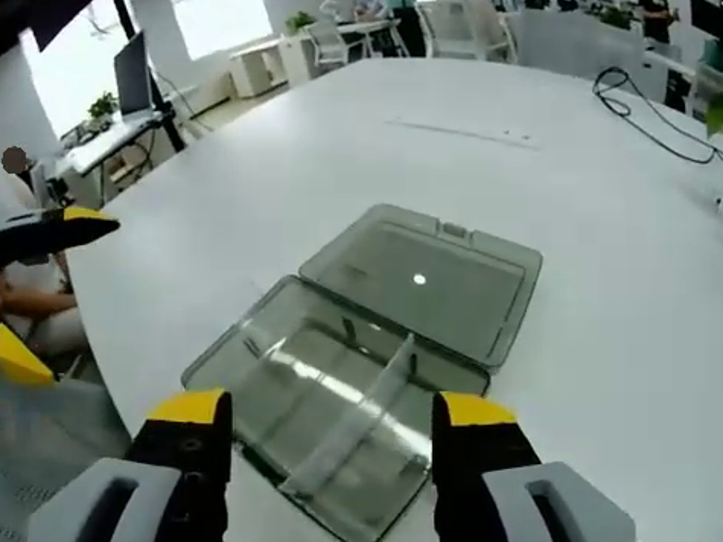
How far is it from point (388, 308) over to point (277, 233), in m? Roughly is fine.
About 0.19 metres
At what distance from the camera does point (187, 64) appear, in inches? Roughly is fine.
About 138 inches
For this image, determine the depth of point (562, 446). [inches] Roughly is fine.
About 6 inches
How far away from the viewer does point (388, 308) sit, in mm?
About 223 millimetres
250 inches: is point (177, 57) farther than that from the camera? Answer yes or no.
No
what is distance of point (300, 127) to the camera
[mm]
About 591 millimetres
